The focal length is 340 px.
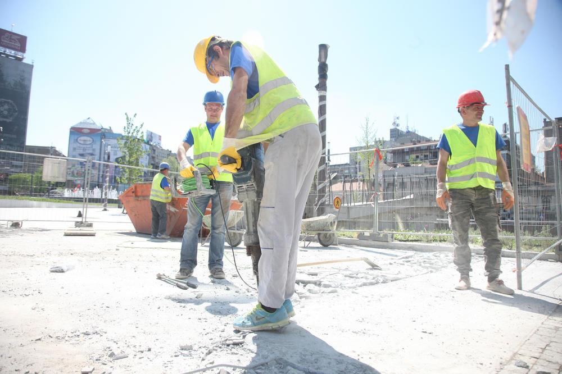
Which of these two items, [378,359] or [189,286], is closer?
[378,359]

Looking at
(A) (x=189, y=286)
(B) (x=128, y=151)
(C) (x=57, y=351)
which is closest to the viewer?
(C) (x=57, y=351)

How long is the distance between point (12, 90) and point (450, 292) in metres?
75.8

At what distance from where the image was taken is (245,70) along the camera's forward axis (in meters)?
2.12

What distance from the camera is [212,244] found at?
3.82m

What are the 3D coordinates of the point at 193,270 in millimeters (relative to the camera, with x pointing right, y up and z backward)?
(-951, -908, -3660)

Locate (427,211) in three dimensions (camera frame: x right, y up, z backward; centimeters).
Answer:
(334, -57, -773)

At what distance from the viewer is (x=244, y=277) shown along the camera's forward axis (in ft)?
12.7

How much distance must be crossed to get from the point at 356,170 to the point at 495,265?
223 inches

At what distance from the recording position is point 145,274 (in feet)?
12.1

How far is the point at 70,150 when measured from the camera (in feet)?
254

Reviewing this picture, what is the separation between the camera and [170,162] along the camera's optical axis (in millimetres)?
66500

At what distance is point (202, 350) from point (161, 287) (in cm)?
153

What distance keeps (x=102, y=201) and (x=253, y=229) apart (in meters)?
10.7

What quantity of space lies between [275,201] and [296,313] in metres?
0.94

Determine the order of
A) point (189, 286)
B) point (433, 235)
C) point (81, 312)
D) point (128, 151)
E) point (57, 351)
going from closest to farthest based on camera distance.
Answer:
point (57, 351)
point (81, 312)
point (189, 286)
point (433, 235)
point (128, 151)

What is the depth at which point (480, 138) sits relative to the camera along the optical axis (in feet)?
11.8

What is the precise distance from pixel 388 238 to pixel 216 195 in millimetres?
4913

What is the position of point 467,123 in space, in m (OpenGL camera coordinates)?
(2.03, 0.70, -3.69)

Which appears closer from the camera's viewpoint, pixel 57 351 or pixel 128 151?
pixel 57 351

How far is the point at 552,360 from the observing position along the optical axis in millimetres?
1672

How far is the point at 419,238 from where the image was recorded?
25.0 ft

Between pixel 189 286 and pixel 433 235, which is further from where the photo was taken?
pixel 433 235
